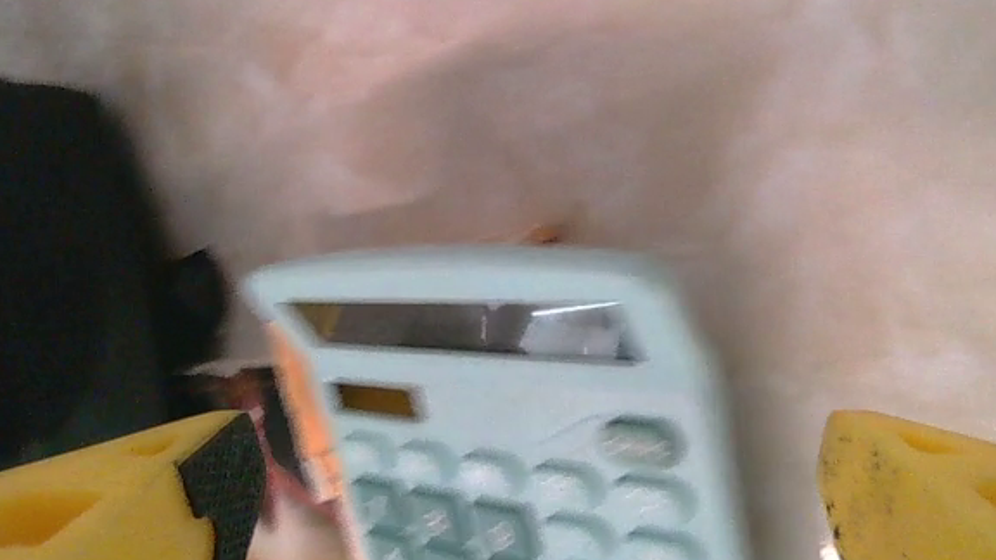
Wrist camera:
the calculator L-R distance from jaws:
left by 6 millimetres
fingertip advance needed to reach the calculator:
52 millimetres
